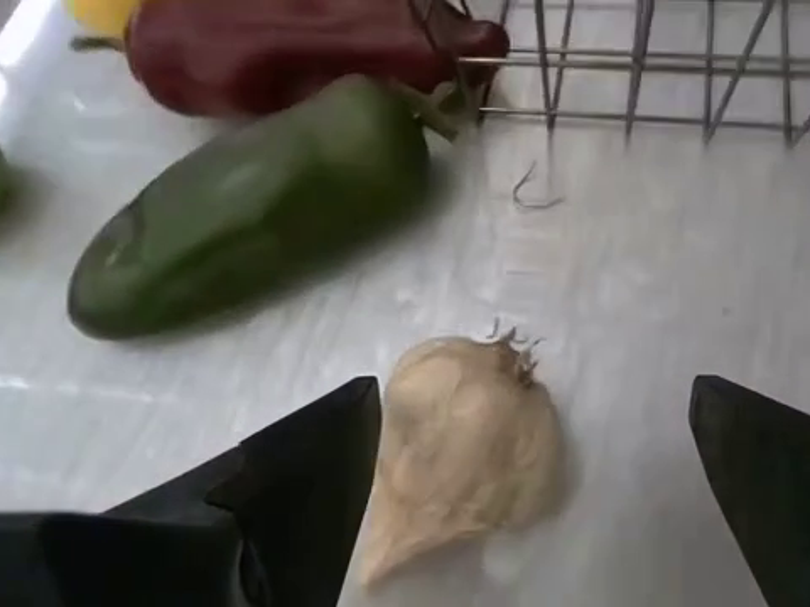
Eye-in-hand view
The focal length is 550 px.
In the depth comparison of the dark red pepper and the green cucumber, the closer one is the green cucumber.
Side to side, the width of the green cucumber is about 5 cm.
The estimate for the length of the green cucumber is 12 cm.
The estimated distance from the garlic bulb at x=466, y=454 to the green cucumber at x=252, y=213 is 9 cm.
